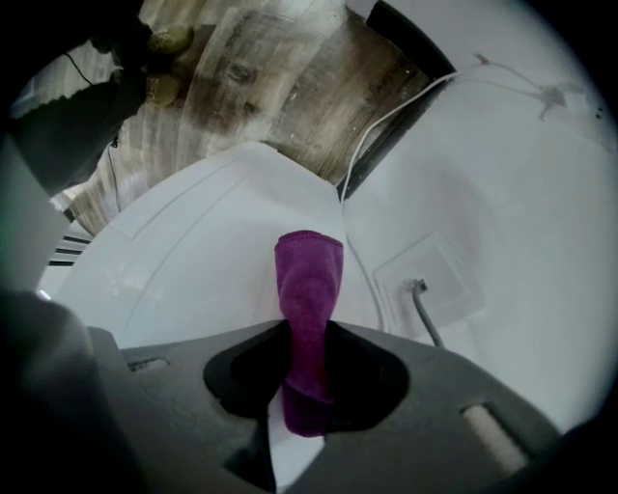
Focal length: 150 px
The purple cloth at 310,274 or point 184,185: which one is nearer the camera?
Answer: The purple cloth at 310,274.
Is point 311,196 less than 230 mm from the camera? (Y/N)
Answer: N.
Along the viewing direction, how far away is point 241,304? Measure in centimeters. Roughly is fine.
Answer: Approx. 11 cm.
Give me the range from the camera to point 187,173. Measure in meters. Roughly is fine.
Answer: Approx. 0.14 m.
